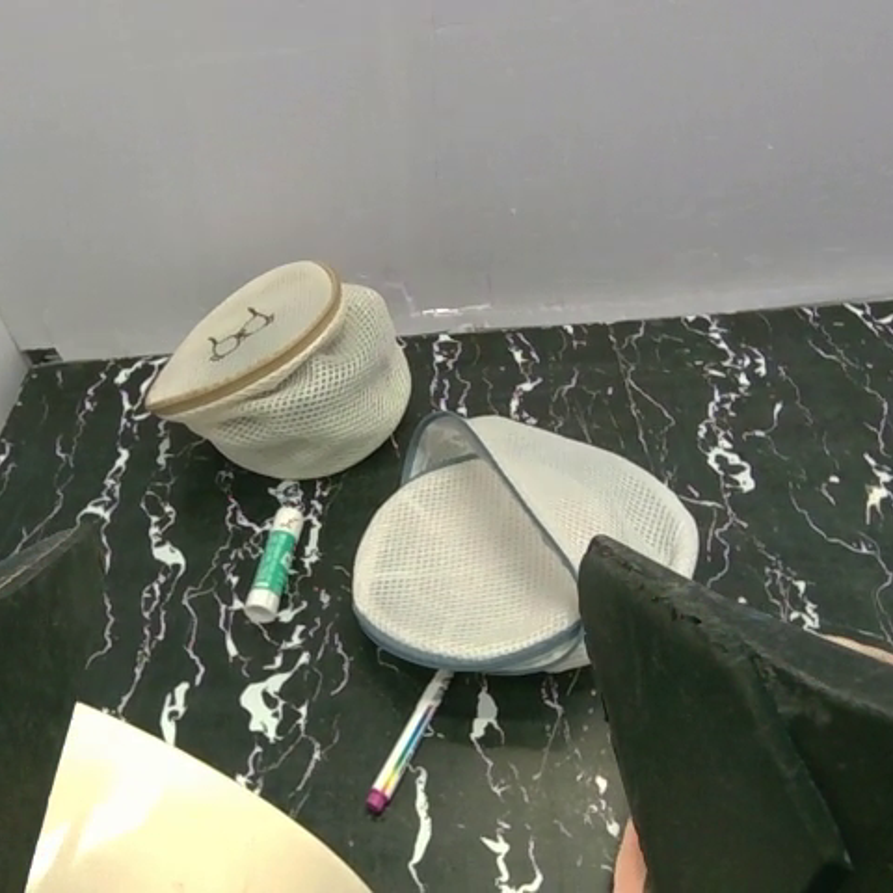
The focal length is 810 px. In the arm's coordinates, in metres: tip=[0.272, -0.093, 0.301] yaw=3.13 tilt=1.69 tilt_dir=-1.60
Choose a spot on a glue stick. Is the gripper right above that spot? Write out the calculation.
Glue stick: pixel (287, 525)
Where the gripper would land: below the picture
Gap right in the picture ≈ -0.074 m
Gap up in the picture ≈ 0.262 m
Picture right, in the arm's axes = (cos(yaw), sin(yaw)) = (cos(3.13), sin(3.13)) = (-1.000, 0.012)
Picture up, in the arm's axes = (-sin(yaw), cos(yaw)) = (-0.012, -1.000)
Move = gap right × picture right + gap up × picture up = -0.074 × (-1.000, 0.012) + 0.262 × (-0.012, -1.000) = (0.071, -0.263) m
Target = tip + move = (0.272, -0.093) + (0.071, -0.263) = (0.343, -0.356) m
Length of the move = √(0.071² + (-0.263)²) = 0.272 m
Lined up (within 0.02 m)? 0.272 ≥ 0.02, so no
